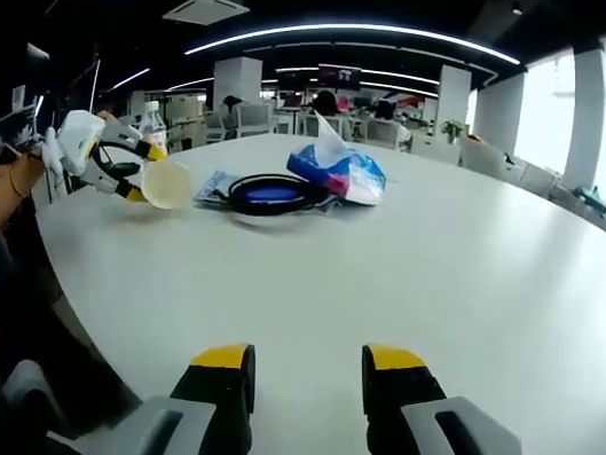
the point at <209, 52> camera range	434.4 centimeters
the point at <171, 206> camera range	31.7 centimeters
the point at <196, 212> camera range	33.7 centimeters
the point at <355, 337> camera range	16.4 centimeters
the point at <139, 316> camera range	15.9 centimeters
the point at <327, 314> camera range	18.4 centimeters
